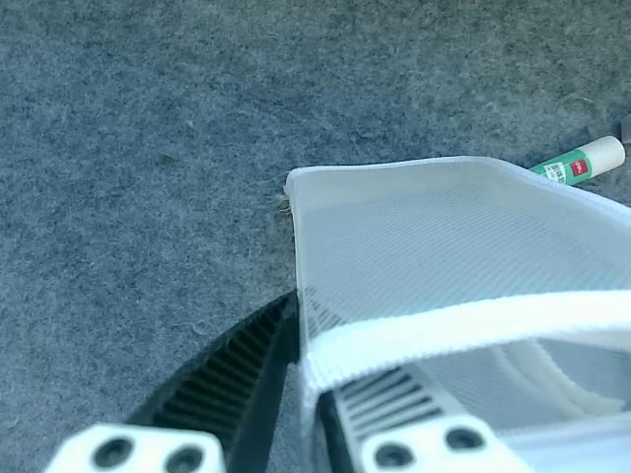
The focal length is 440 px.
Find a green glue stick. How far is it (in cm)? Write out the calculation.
Pixel: (601, 155)
Opposite edges: (573, 149), (585, 179)
Span in the image = sqrt((585 - 573)^2 + (179 - 149)^2) = 32 px
True span ≈ 1.9 cm
Distance from the camera = focal length * true span / span in the image = 440 * 1.9 / 32 = 26.1 cm
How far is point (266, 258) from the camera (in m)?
0.281
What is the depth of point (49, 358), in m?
0.283
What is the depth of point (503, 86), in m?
0.281
